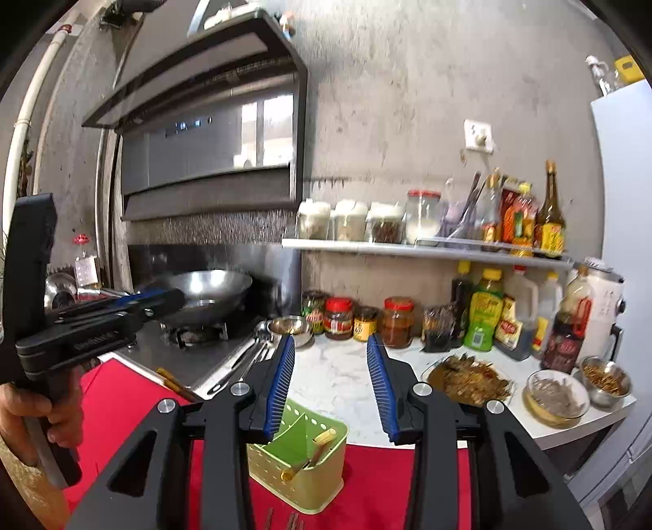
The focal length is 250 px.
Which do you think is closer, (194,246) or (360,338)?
(360,338)

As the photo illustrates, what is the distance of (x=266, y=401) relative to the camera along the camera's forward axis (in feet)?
0.238

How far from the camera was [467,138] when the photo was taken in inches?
21.81

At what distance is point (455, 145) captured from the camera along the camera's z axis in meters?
0.572

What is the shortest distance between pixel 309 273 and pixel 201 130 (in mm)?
621

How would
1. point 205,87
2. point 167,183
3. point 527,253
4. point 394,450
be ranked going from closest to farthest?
point 394,450
point 527,253
point 205,87
point 167,183

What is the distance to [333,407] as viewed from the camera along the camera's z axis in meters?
0.451

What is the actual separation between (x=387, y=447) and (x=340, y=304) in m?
0.424

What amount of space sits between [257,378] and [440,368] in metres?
0.540

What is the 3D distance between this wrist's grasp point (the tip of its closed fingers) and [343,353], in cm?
55.2

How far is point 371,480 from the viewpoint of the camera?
0.278m

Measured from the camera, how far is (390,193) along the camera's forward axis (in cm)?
65.5

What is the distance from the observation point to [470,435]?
61 mm

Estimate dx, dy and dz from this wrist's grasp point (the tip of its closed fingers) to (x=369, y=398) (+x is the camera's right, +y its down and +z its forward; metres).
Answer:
(0.083, 0.212, 0.350)

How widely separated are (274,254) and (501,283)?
68.9cm

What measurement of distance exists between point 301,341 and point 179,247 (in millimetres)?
632

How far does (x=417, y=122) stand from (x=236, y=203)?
0.600 m

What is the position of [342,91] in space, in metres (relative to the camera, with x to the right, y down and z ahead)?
(0.039, -0.561, 0.600)

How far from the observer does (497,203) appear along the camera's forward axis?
0.522 metres

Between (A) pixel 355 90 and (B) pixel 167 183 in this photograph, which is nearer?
(A) pixel 355 90

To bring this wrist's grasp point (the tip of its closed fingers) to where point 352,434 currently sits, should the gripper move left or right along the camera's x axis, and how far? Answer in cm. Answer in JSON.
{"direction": "right", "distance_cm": 3.9}

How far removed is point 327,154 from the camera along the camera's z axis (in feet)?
2.179

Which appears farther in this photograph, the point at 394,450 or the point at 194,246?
the point at 194,246

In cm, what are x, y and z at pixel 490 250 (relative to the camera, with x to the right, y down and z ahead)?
(40.0, -7.0, 53.1)

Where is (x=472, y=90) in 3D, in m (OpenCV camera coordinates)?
(0.432, -0.568, 0.503)

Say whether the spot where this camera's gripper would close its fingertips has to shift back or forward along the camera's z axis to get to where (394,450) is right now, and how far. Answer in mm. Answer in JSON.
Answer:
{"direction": "forward", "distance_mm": 203}

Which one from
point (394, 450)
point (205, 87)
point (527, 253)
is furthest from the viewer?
point (205, 87)
